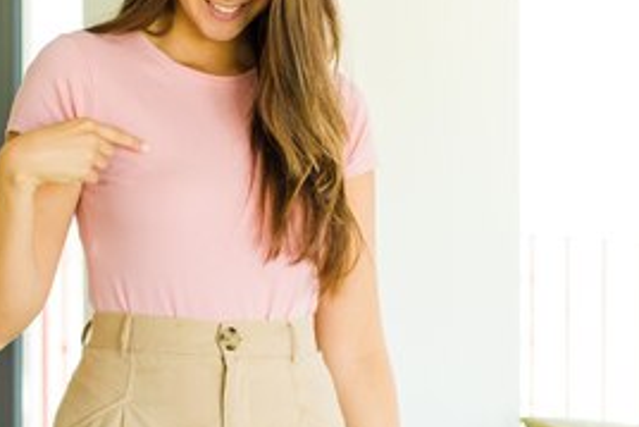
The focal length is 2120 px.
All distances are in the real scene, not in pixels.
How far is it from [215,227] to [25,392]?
3.54 meters

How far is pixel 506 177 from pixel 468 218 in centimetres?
12

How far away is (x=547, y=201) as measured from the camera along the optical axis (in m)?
4.71

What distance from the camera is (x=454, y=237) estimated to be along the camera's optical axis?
13.3ft

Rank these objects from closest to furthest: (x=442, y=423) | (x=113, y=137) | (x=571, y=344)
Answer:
1. (x=113, y=137)
2. (x=442, y=423)
3. (x=571, y=344)

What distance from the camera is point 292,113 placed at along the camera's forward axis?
2.01 m

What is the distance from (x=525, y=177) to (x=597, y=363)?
1.50 ft

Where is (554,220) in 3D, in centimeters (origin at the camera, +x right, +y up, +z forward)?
(52, -2, 475)

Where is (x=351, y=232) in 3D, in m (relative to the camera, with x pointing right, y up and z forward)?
(0.03, -0.02, 2.09)

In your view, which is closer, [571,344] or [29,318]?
[29,318]

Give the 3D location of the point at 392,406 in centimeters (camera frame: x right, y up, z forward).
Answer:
(7, -20, 216)

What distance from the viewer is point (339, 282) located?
2106 millimetres

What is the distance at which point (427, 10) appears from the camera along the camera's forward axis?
13.1 ft

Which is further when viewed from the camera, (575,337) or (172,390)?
(575,337)

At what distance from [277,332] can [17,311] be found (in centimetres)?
25

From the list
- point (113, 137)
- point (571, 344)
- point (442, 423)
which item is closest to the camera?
point (113, 137)

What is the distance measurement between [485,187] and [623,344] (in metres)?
0.80

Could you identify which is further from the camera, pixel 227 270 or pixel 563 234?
pixel 563 234

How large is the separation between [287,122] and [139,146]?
0.14 m

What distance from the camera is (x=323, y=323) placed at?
2.13 meters

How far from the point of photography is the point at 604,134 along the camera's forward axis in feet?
15.3

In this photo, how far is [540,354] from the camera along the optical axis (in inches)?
190

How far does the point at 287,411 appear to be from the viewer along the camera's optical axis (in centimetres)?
200
